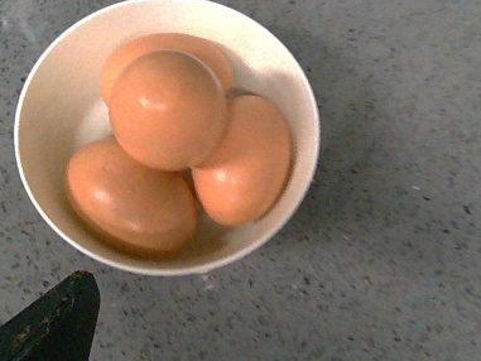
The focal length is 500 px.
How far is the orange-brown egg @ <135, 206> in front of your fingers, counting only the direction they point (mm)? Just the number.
82
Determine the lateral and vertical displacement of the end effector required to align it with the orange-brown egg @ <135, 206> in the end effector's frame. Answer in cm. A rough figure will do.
left by 5 and down by 4
